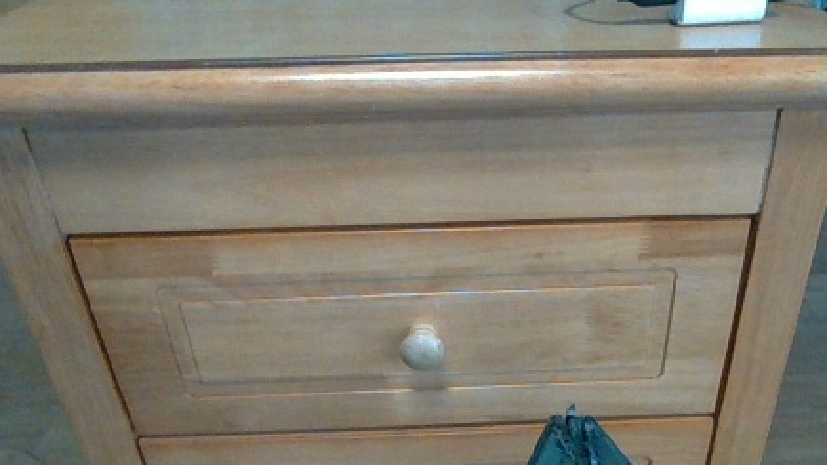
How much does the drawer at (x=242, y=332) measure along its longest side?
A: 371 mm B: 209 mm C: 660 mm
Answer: A: 371 mm
